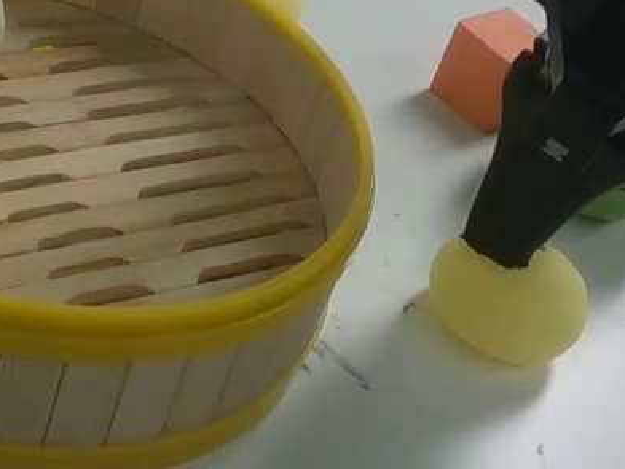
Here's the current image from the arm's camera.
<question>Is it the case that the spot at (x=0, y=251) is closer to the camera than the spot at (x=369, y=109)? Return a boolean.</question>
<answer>True</answer>
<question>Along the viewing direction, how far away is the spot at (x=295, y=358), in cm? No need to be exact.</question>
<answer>46 centimeters</answer>
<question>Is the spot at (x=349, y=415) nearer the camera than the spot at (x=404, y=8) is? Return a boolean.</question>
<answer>True</answer>
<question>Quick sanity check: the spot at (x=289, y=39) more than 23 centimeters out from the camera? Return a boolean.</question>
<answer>True</answer>
